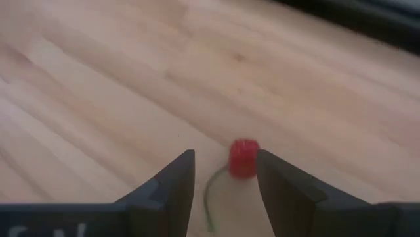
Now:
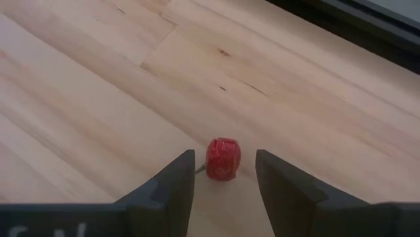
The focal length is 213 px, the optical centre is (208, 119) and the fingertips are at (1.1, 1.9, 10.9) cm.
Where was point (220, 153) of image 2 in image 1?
[241, 153]
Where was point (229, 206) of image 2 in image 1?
[251, 203]
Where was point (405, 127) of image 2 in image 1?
out of view
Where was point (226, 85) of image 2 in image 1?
[244, 88]
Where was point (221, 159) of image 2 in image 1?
[242, 158]
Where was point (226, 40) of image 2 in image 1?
[240, 45]
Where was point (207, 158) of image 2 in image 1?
[229, 158]
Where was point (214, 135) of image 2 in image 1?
[235, 136]
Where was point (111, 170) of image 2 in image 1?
[138, 170]
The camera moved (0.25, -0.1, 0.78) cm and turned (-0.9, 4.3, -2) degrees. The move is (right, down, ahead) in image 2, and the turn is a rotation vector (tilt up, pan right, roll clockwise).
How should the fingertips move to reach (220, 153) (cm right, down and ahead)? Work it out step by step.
Same point in image 1: (241, 153)
Lens distortion: small
Without the rotation = (241, 153) rotated by (0.9, -4.3, 2) degrees = (224, 150)
Parallax in x = 224 - 220 = 4 px, too small to triangulate
Depth ≈ 11.7 cm
Right of the camera = (x - centre x) × depth / focal length = (220 - 208) × 11.7 / 213 = 0.7 cm
Down from the camera = (y - centre y) × depth / focal length = (153 - 119) × 11.7 / 213 = 1.9 cm
Offset = (right, down, depth) - fingertips = (0.7, 1.9, 11.7) - (1.1, 1.9, 10.9) = (-0.4, 0.0, 0.8) cm
If I closed now, would that point be between the fingertips? maybe
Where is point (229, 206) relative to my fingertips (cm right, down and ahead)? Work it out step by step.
Same point in image 1: (251, 203)
Lens distortion: small
Without the rotation = (251, 203) rotated by (0.9, -4.3, 2) degrees = (232, 199)
Parallax in y = 199 - 206 = -7 px, too small to triangulate
Depth ≈ 12.5 cm
Right of the camera = (x - centre x) × depth / focal length = (229 - 208) × 12.5 / 213 = 1.2 cm
Down from the camera = (y - centre y) × depth / focal length = (206 - 119) × 12.5 / 213 = 5.1 cm
Offset = (right, down, depth) - fingertips = (1.2, 5.1, 12.5) - (1.1, 1.9, 10.9) = (0.1, 3.2, 1.6) cm
If I closed now, would that point be between the fingertips? no
